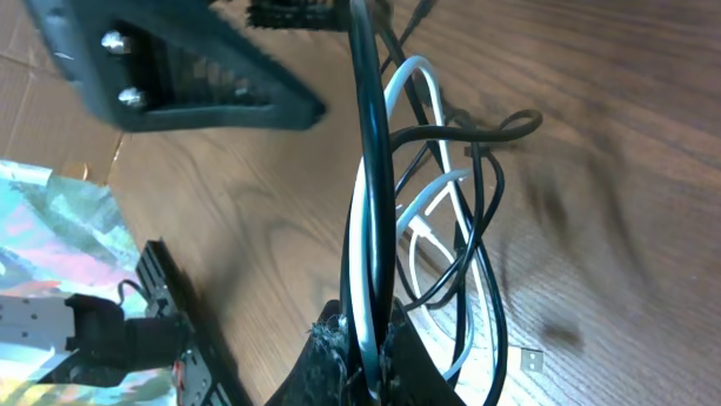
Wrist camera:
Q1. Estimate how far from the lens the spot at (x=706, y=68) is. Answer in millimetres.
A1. 225 mm

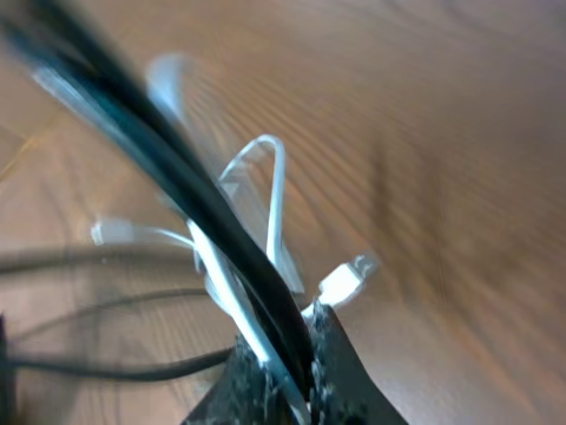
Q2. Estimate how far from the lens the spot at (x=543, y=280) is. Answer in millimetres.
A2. 222 mm

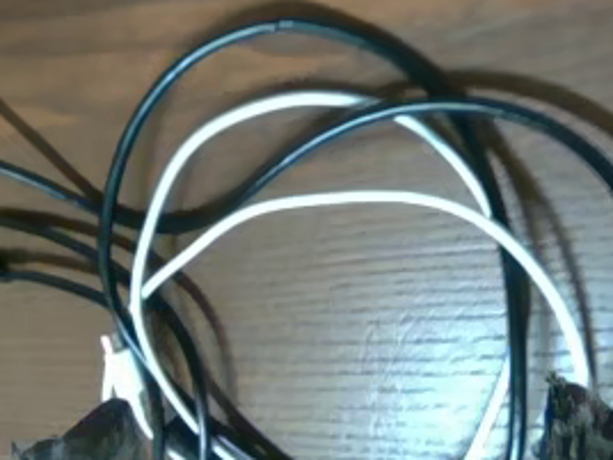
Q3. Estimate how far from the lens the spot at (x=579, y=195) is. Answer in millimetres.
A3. 190 mm

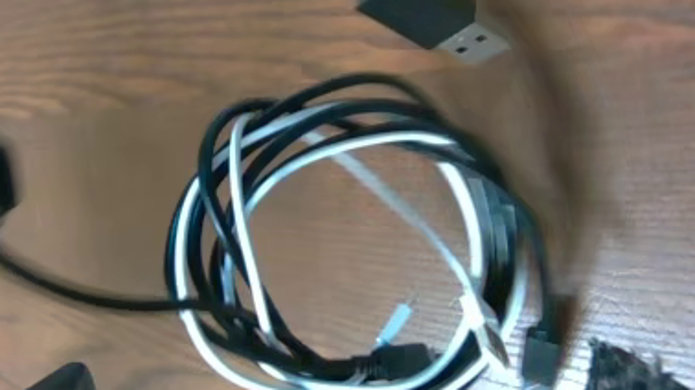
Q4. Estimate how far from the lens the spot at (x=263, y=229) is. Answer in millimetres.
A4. 359 mm

